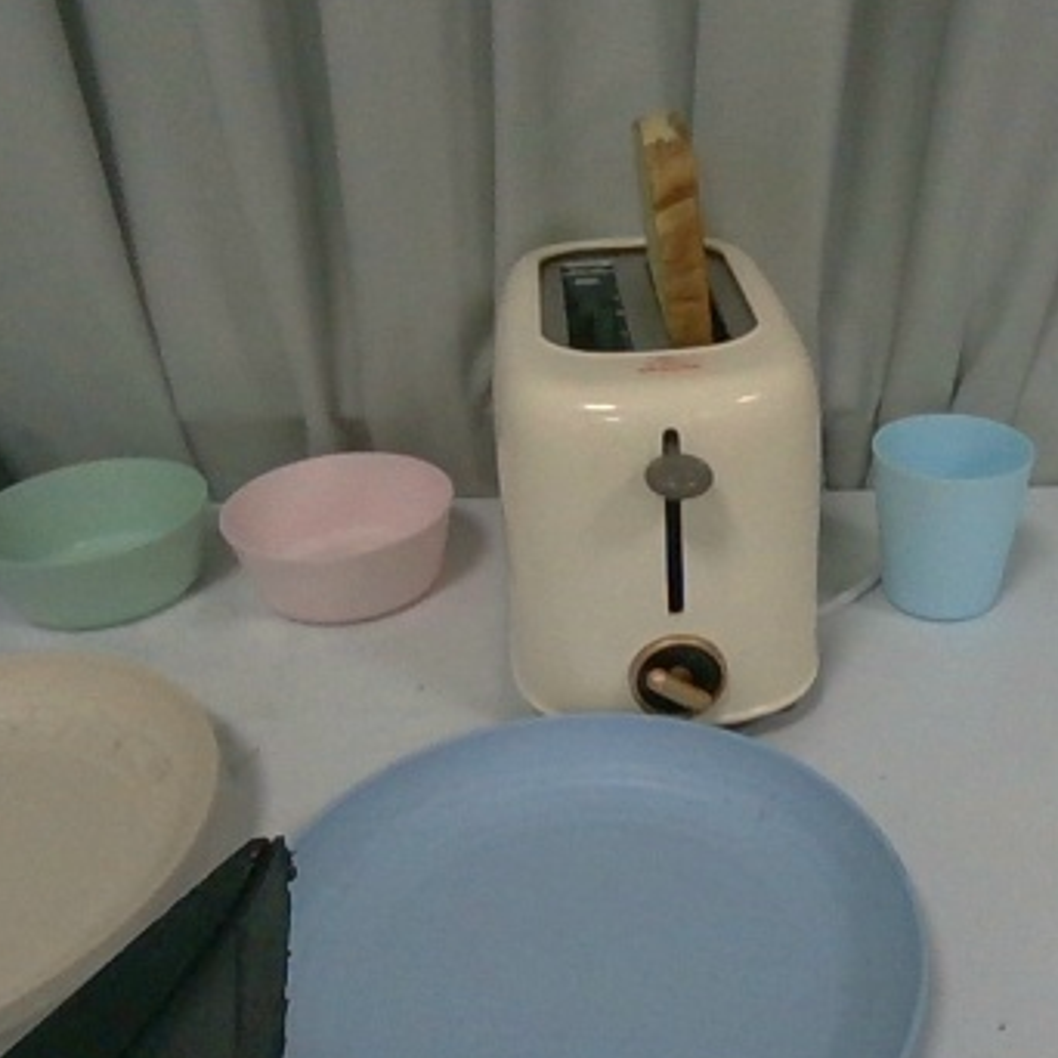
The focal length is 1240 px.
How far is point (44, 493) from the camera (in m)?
0.660
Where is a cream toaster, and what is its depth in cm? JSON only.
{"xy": [660, 468], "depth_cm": 44.6}
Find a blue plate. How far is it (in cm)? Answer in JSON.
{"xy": [604, 979], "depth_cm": 41.0}
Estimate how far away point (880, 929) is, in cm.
41.0
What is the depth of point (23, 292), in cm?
64.0
